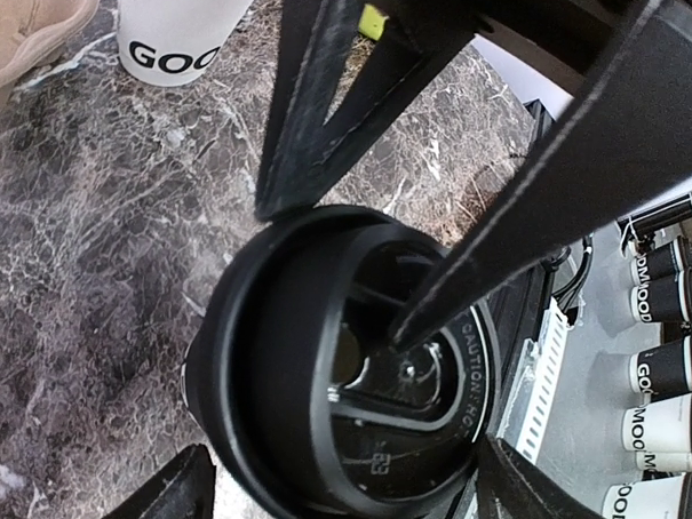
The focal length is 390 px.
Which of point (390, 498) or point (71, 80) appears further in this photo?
point (71, 80)

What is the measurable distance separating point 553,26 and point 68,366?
0.211 meters

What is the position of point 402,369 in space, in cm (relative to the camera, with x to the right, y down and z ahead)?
(1.3, 2.5, 8.7)

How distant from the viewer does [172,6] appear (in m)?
0.143

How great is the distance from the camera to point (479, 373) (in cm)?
9.8

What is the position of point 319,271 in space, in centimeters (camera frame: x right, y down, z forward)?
(-0.5, 0.2, 7.5)

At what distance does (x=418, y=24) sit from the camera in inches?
3.25

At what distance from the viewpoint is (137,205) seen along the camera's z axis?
17.7 centimetres

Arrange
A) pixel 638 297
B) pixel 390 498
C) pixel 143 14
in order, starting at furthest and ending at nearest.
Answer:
pixel 638 297 → pixel 143 14 → pixel 390 498

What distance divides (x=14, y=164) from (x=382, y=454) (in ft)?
0.675

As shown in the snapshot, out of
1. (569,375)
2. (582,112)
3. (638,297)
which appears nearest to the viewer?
(582,112)

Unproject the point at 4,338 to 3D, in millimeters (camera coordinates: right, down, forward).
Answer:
(-150, 35, 124)

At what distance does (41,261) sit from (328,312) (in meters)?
0.157

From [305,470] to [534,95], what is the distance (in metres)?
0.643

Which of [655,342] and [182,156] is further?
[655,342]

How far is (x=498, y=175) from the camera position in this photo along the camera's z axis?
0.377 metres

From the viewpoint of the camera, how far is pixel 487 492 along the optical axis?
3.33 inches

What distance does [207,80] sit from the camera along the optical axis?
220 mm

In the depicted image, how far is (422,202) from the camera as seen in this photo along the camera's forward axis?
295 millimetres

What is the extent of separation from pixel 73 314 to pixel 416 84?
0.167 metres

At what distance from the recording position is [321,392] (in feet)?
0.208

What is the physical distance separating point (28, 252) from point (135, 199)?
0.201 feet

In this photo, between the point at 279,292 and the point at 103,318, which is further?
the point at 103,318
